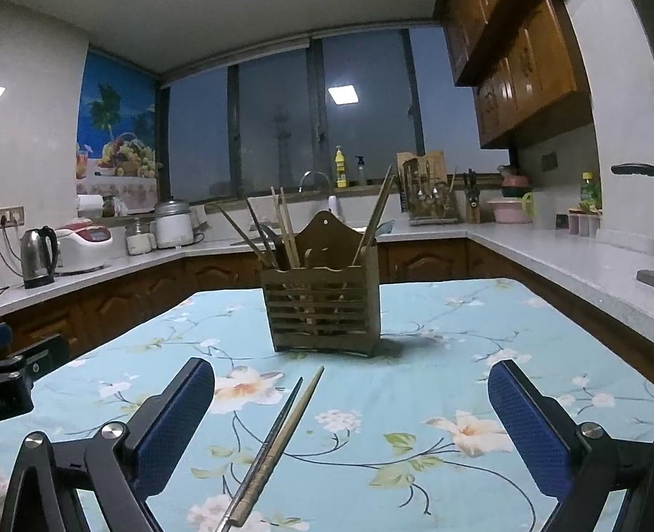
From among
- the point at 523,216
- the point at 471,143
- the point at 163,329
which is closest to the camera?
the point at 163,329

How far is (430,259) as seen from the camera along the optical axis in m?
1.27

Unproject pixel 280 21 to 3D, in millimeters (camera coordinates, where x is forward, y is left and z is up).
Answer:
(1660, 330, 1573)

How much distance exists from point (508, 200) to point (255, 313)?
1.33 metres

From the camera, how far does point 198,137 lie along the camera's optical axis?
6.940ft

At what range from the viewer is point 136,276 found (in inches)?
46.91

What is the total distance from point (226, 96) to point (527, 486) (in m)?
2.47

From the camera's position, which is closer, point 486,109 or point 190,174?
point 486,109

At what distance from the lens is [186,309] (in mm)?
608

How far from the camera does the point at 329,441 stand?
0.727 ft

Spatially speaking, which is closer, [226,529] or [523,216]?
[226,529]

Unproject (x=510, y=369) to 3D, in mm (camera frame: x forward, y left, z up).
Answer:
(87, -57, -33)

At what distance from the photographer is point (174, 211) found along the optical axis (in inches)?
68.46

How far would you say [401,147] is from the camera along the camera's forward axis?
6.113ft

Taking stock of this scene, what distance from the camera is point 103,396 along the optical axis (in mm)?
273

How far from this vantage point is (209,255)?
1521 millimetres

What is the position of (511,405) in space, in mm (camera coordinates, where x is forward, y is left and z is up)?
(81, -55, -42)

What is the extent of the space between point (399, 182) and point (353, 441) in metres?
1.53

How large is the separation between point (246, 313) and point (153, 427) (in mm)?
509

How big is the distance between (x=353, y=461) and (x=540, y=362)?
0.22 meters

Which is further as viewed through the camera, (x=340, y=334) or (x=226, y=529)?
(x=340, y=334)

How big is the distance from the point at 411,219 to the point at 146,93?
2091mm

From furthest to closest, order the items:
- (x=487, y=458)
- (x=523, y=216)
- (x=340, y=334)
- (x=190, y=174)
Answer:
1. (x=190, y=174)
2. (x=523, y=216)
3. (x=340, y=334)
4. (x=487, y=458)
